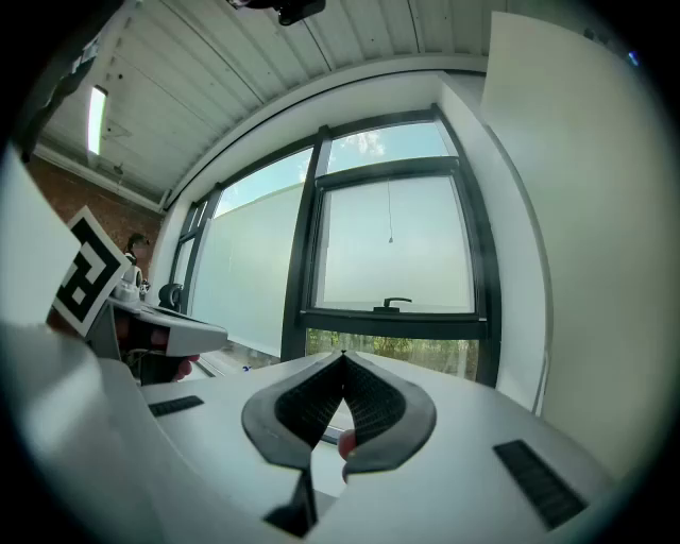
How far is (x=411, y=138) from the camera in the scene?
894mm

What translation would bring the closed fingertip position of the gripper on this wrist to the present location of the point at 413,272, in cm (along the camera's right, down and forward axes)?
(34.1, -5.4, 61.5)

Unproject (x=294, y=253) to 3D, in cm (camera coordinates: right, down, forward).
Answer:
(-26.1, -10.5, 84.6)

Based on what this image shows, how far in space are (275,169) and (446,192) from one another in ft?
4.879

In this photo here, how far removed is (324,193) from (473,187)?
0.835 m

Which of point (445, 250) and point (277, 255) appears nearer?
point (445, 250)

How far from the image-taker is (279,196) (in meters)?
1.176

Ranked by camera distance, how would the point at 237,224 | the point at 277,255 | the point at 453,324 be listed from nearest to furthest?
1. the point at 453,324
2. the point at 277,255
3. the point at 237,224

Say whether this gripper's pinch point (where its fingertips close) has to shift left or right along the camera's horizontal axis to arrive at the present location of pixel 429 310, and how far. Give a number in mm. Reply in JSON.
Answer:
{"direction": "right", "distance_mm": 396}

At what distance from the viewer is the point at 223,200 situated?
5.442 feet

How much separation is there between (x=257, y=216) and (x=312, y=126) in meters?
0.941

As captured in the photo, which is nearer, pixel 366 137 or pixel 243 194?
pixel 366 137

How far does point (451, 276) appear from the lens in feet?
2.156

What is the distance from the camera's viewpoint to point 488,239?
53.0 cm

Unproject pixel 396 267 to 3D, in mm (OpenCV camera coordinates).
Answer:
(260, -27, 754)

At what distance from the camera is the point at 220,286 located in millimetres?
1244

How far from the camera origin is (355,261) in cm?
83.3

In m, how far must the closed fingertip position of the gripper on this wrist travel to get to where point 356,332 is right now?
0.619

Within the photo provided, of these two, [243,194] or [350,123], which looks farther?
[243,194]

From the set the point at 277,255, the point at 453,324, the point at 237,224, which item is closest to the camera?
the point at 453,324

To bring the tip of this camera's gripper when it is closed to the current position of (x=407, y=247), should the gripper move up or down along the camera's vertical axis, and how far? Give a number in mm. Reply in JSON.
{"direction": "up", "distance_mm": 181}

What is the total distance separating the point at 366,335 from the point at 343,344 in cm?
17.7

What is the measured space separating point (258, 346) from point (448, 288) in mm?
1168

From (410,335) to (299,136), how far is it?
1797 millimetres

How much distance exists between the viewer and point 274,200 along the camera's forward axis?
1190 mm

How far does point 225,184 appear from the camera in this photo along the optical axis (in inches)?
66.87

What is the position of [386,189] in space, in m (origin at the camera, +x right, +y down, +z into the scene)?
(0.256, -0.494, 0.874)
